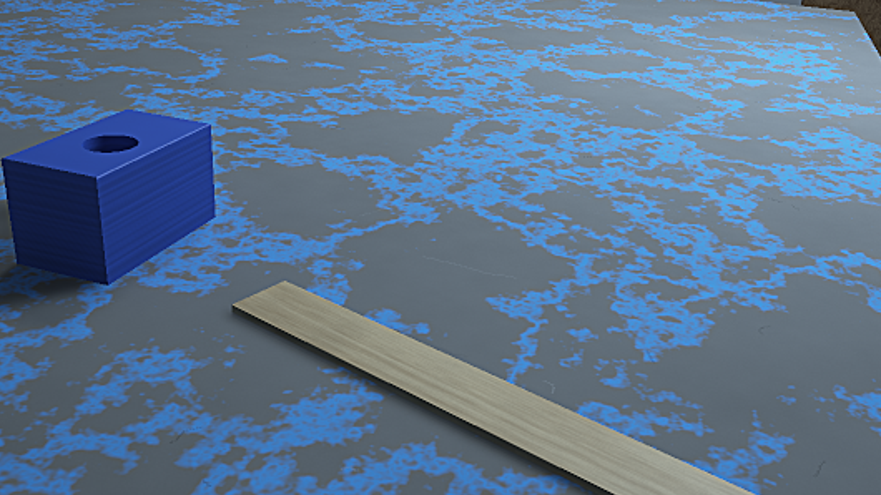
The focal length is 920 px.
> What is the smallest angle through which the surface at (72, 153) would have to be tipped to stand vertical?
90 degrees
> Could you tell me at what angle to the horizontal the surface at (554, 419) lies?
0 degrees
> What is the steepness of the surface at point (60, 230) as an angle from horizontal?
90 degrees
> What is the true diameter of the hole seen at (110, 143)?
0.02 metres
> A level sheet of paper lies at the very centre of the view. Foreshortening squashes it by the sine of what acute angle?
25 degrees
